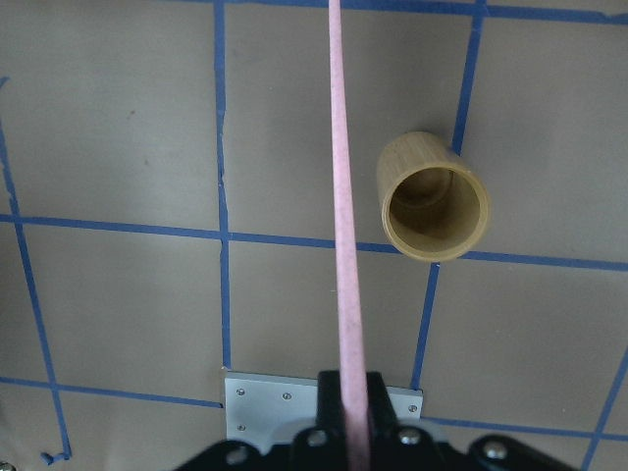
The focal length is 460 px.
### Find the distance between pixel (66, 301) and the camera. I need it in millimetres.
It's roughly 565 mm from the lens.

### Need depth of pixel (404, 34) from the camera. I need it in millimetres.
Looks like 422 mm.

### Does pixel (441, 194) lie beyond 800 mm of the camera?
No

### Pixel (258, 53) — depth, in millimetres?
Pixel (258, 53) sits about 439 mm away.

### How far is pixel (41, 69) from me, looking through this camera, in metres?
Maybe 0.463 m.

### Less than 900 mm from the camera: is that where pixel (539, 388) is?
Yes

